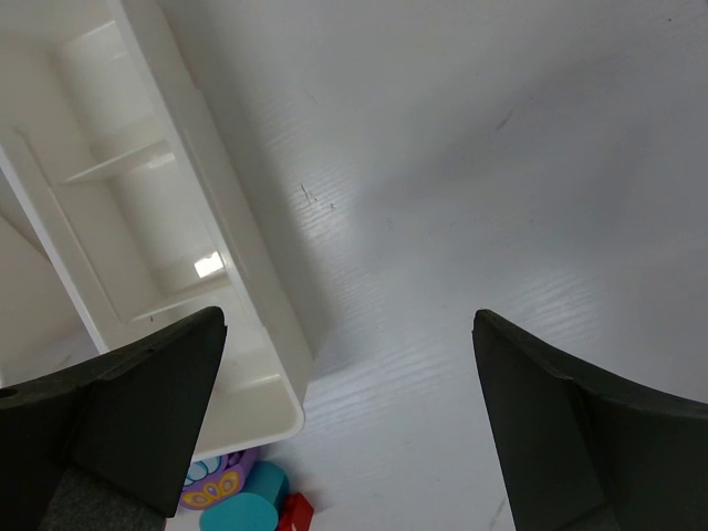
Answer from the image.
the purple lego horizontal offset from tool tip: left: 94 mm
